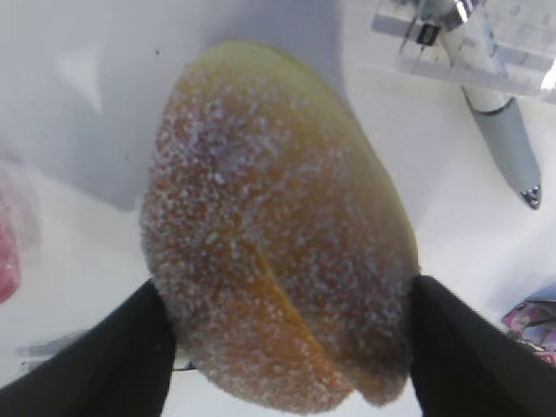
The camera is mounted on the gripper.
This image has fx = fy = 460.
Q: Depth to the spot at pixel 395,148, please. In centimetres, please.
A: The camera is 14.4 cm from the spot at pixel 395,148.
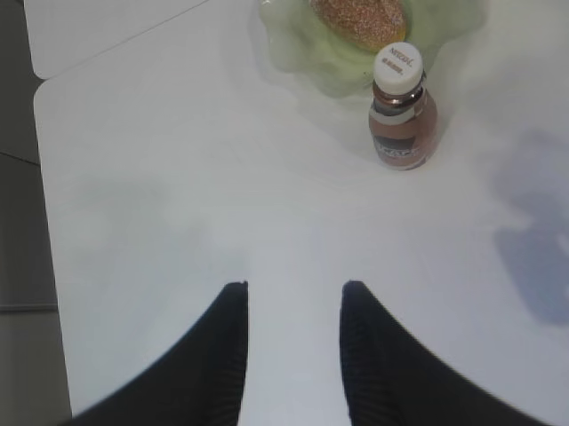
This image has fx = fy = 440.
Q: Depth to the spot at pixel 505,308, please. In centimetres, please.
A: The camera is 38.4 cm from the spot at pixel 505,308.
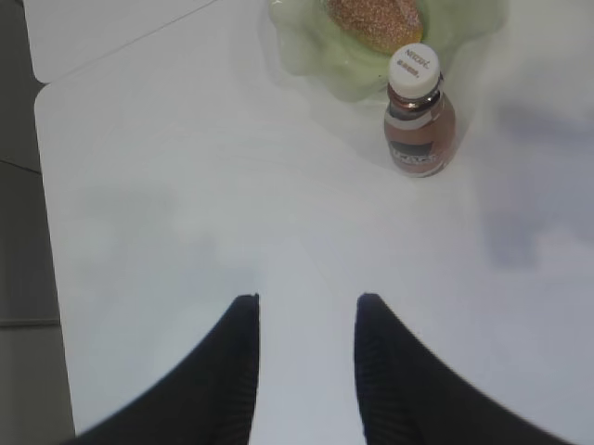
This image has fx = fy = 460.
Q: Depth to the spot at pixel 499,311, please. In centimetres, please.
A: The camera is 39.2 cm from the spot at pixel 499,311.
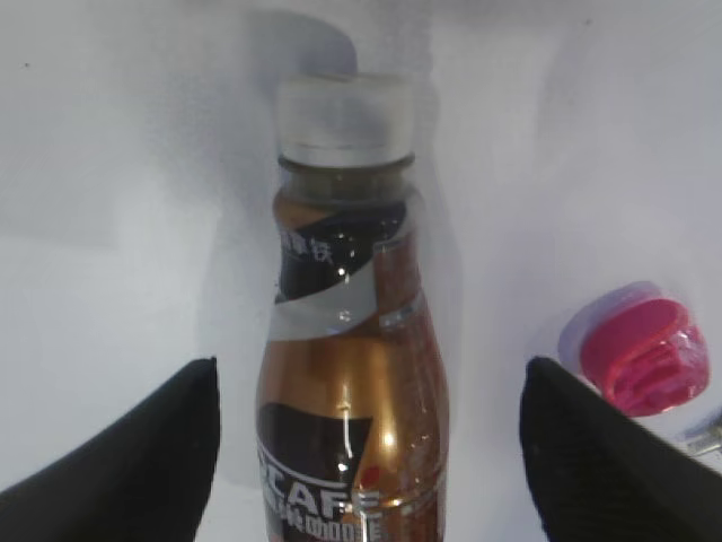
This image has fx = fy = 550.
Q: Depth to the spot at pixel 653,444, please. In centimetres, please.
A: The camera is 8.6 cm from the spot at pixel 653,444.
